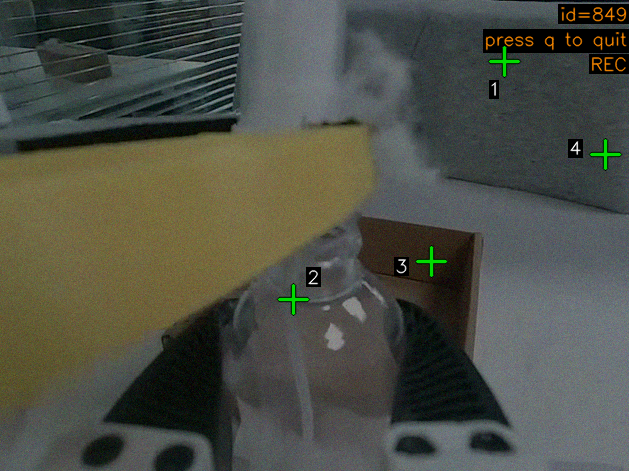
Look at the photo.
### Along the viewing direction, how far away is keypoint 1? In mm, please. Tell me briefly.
Depth: 403 mm.

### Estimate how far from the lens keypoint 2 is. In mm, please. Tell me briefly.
Close to 97 mm.

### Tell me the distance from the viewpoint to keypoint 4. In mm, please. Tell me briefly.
Maybe 422 mm.

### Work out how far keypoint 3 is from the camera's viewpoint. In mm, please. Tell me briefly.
Estimated at 350 mm.

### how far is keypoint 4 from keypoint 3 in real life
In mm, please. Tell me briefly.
I'd say 220 mm.

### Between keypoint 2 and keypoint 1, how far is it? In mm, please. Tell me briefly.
Estimated: 391 mm.

